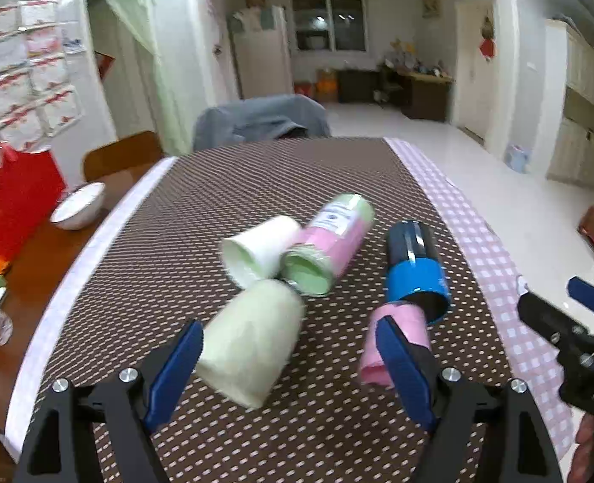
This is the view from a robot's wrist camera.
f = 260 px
Find the depth of the grey garment located at x=260, y=118. A rough figure will do.
Answer: ~35 inches
What's the z-distance of the pale green cup located at x=252, y=346 from the camera? A rough figure will do.
Answer: ~7 inches
which of the white cup located at x=260, y=246 and the brown dotted tablecloth located at x=286, y=457 does the camera see from farther away
Answer: the white cup
Say the depth of pixel x=423, y=208. A rough figure will do.
Answer: ~16 inches
So how far is the pale green cup located at x=252, y=346 from the white cup located at x=260, y=246? A rough figure will do.
Answer: ~5 inches
Distance of pixel x=457, y=429 from the lens? A rough figure will do.
Answer: ~2 inches
camera to pixel x=185, y=97 distance pls
A rough figure will do.
Answer: ~75 inches
farther from camera: pixel x=300, y=175 or pixel x=445, y=356?
Answer: pixel x=300, y=175
